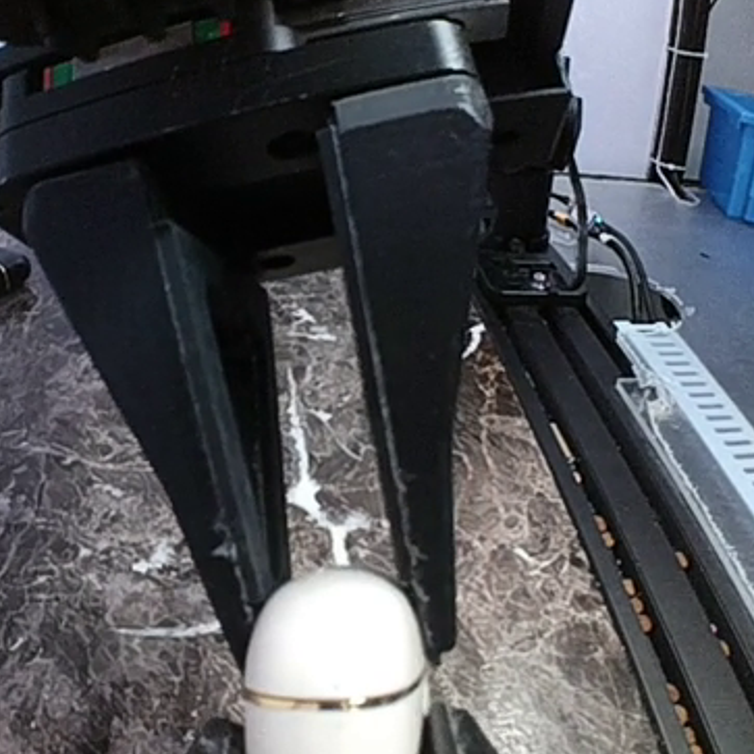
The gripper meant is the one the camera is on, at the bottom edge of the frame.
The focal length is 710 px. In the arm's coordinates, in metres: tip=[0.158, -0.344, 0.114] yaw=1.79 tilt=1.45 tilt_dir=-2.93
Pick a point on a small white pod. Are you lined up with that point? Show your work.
Small white pod: at (337, 669)
Where the gripper would land if lowered vertically: (340, 744)
Offset right in the picture ~ -0.001 m
Offset up in the picture ~ -0.004 m
Picture right, in the arm's axes = (cos(yaw), sin(yaw)) = (cos(1.79), sin(1.79)) = (-0.217, 0.976)
Picture up, in the arm's axes = (-sin(yaw), cos(yaw)) = (-0.976, -0.217)
Move = offset right * picture right + offset up * picture up = -0.001 * (-0.217, 0.976) + (-0.004) * (-0.976, -0.217) = (0.004, 0.000) m
Target = tip + move = (0.158, -0.344) + (0.004, 0.000) = (0.162, -0.344) m
Distance to move = sqrt(0.004**2 + 0.000**2) = 0.004 m
Lined up (within 0.02 m)? 0.004 < 0.02, so yes
